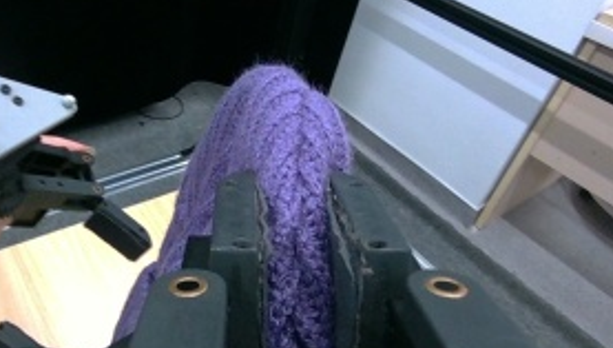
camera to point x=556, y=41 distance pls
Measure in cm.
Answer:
roughly 128 cm
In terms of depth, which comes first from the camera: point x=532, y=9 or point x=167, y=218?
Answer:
point x=167, y=218
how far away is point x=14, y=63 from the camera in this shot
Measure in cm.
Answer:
roughly 126 cm
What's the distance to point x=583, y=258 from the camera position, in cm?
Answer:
roughly 162 cm
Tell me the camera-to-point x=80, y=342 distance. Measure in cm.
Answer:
roughly 46 cm
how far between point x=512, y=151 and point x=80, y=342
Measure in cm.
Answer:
roughly 131 cm
